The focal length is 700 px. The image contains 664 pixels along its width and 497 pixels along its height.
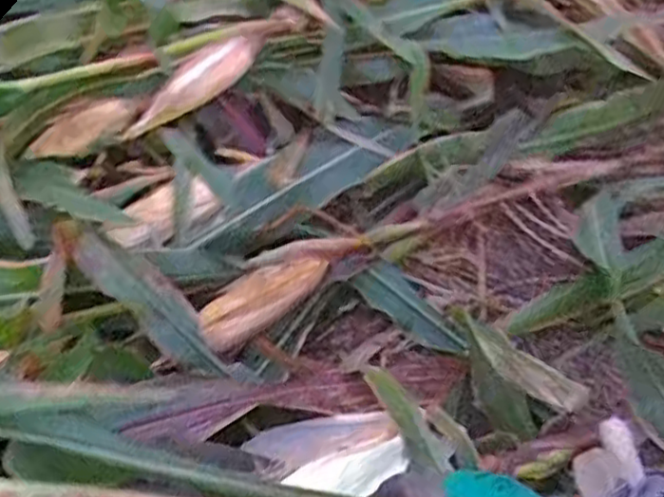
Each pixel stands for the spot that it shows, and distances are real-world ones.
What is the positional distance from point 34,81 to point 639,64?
0.76 m

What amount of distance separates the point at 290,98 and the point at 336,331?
31.4cm

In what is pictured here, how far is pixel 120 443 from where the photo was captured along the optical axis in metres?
0.48

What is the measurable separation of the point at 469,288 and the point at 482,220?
0.287ft

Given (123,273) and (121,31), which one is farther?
(121,31)

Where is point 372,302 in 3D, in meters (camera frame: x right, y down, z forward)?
(0.048, 0.064, 0.831)

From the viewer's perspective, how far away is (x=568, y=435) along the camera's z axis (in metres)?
0.67

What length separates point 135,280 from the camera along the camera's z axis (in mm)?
705

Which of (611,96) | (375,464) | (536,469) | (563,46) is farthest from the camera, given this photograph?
(611,96)

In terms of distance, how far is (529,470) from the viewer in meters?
0.63

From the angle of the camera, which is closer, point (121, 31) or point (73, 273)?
point (73, 273)

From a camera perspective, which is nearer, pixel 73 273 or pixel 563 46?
pixel 73 273

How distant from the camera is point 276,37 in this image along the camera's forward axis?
905 millimetres

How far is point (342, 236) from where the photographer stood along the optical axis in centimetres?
84.4

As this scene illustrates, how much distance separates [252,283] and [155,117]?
0.939ft

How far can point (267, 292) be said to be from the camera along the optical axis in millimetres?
748

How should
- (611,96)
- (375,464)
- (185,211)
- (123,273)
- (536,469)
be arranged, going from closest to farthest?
(375,464) → (536,469) → (123,273) → (185,211) → (611,96)

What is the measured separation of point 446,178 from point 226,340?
0.35 metres

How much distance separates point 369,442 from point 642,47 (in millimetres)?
655

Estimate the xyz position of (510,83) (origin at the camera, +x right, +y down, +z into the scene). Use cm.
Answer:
(25.1, -23.2, 99.5)

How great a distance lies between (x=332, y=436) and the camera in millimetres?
650

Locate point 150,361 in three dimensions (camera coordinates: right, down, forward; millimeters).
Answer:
(-179, 112, 687)

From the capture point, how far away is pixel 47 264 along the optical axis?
71.1cm
